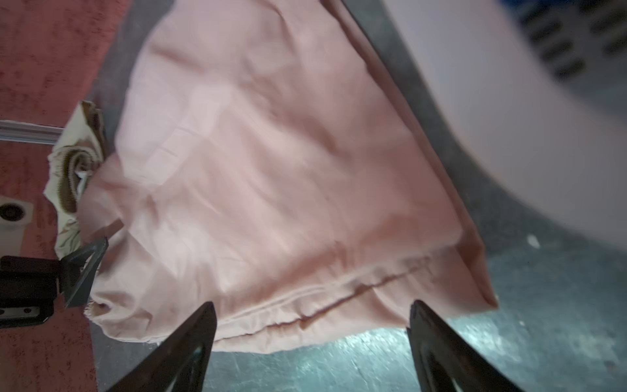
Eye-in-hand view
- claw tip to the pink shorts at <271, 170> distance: 106 mm
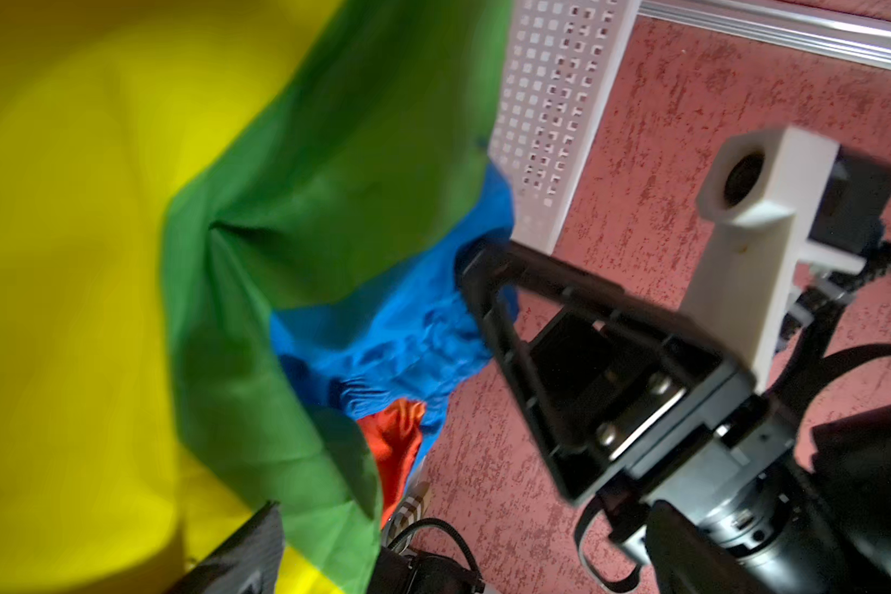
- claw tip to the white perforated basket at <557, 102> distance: 322 mm
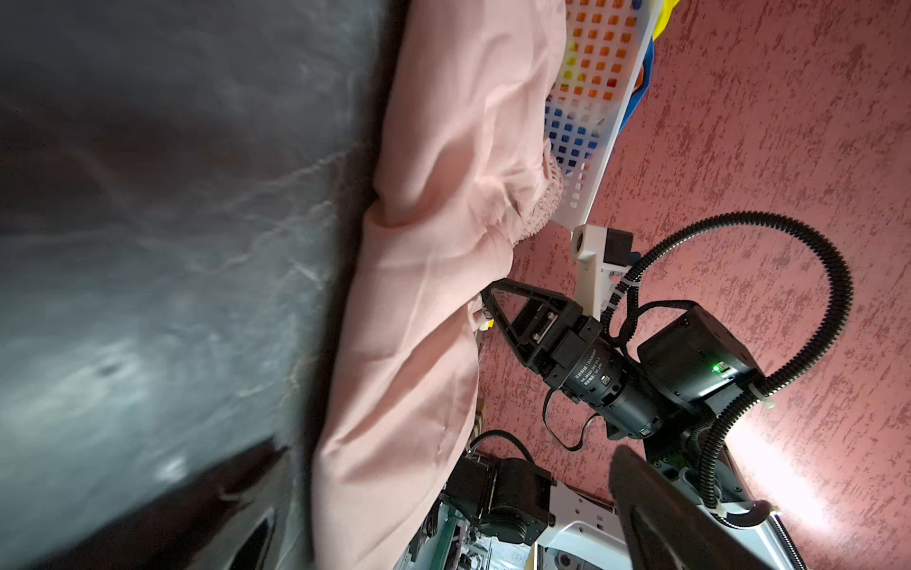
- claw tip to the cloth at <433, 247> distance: 64 mm
